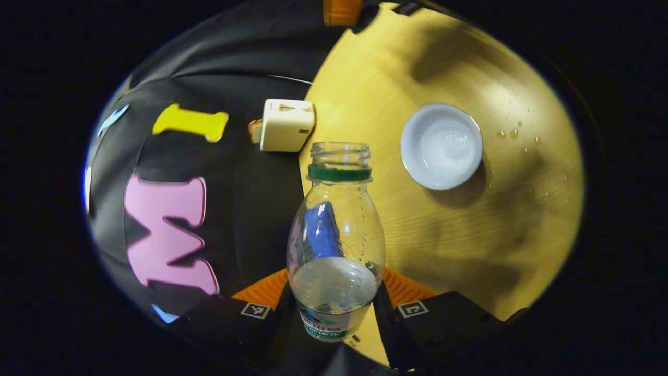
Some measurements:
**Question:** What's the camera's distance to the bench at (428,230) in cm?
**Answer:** 18.6 cm.

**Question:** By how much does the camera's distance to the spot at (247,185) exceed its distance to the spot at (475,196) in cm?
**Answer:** 34.0 cm.

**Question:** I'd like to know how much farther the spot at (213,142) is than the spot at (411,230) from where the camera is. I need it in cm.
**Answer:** 24.0 cm.

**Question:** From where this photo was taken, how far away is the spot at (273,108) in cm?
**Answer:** 43.8 cm.

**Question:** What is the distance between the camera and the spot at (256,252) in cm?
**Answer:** 39.3 cm.

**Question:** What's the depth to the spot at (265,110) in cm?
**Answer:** 44.1 cm.

